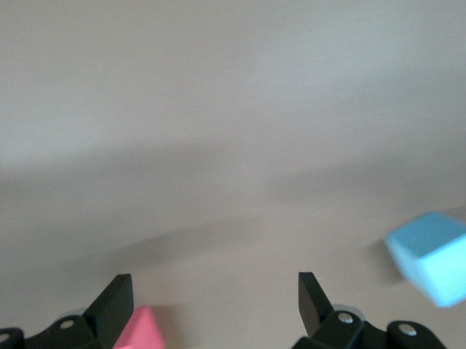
Q: Loading items starting from the right side of the image, is the blue block at (426, 247) loaded before or after the pink block at (141, 334)?
A: before
Q: In the camera view, does sliding the pink block at (141, 334) away from the blue block at (426, 247) mean moving it left or right?
A: left
Q: If y grows downward from the top of the photo, does the blue block at (426, 247) have a smaller y than the pink block at (141, 334)?
A: yes
